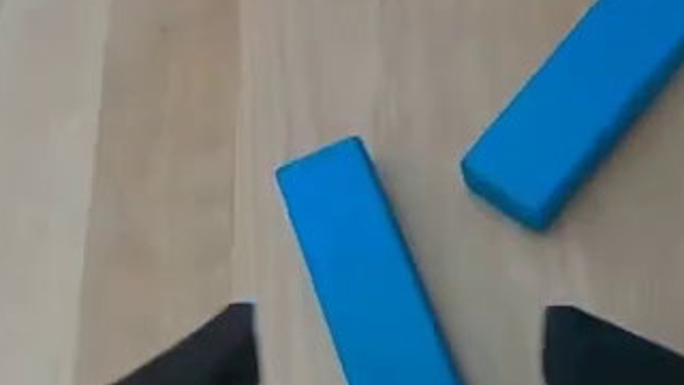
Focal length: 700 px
### The blue block at x=556, y=131, relative to the gripper: left side or right side?
Right, as far as I can tell.

### Question for the scene: gripper goes 3 centimetres ahead in its facing direction — is the blue block at x=556, y=131 still beyond it? Return a boolean.
true

